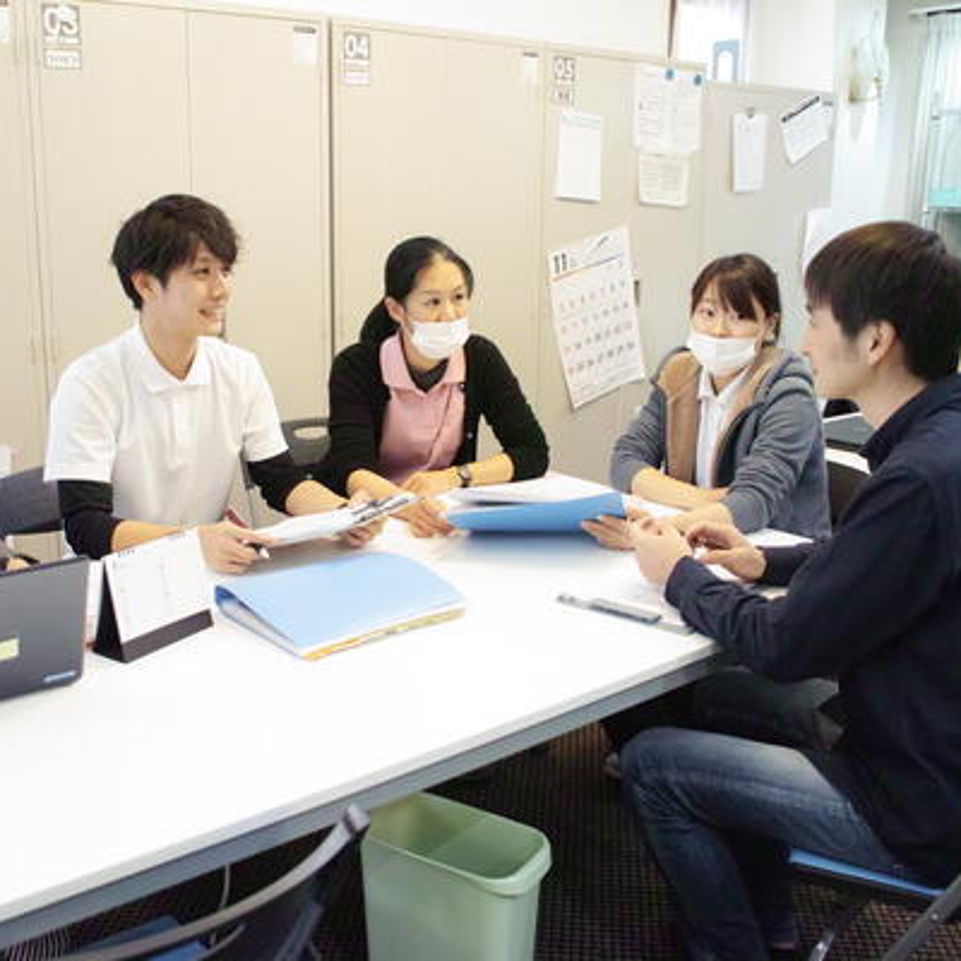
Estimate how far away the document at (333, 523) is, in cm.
195.0
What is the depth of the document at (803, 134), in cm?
471.0
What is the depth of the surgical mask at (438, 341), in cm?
224.6
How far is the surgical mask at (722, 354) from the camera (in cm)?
217.0
